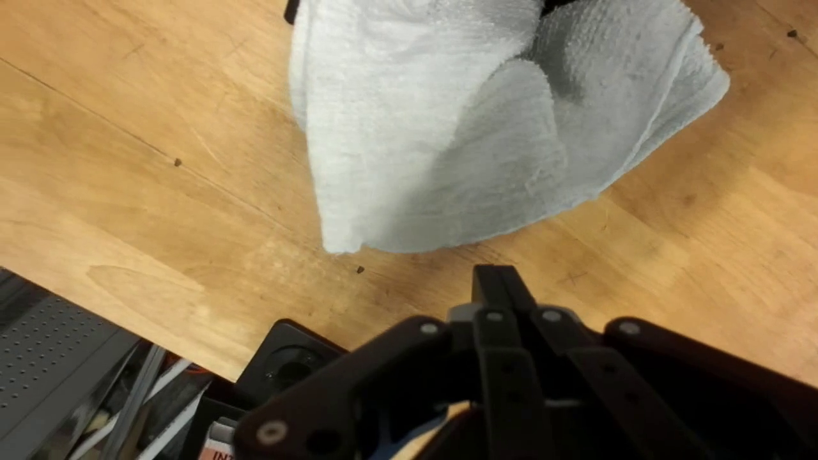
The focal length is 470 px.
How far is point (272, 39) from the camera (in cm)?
30.9
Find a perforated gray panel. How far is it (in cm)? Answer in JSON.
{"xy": [44, 358], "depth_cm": 94.1}
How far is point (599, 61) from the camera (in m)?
0.185
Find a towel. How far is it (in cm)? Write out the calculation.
Position in the image: (396, 140)
Edge pixels: (300, 127), (684, 127)
Span in pixels = 684 - 300 = 384 px
Real span ≈ 15.7 cm
Distance = focal length × real span / span in pixels = 470 × 15.7 / 384 = 19.2 cm
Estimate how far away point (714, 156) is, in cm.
33.9
